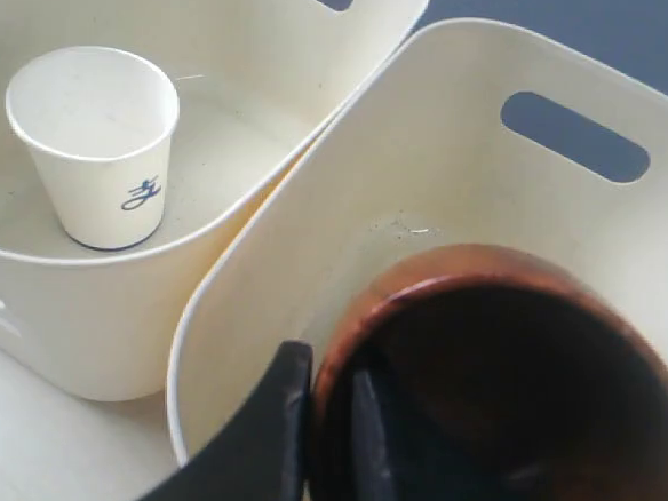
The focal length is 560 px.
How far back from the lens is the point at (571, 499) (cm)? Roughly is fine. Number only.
12
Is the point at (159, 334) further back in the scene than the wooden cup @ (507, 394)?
Yes.
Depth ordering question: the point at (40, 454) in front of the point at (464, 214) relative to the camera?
Yes.
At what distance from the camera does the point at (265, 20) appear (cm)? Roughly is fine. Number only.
35
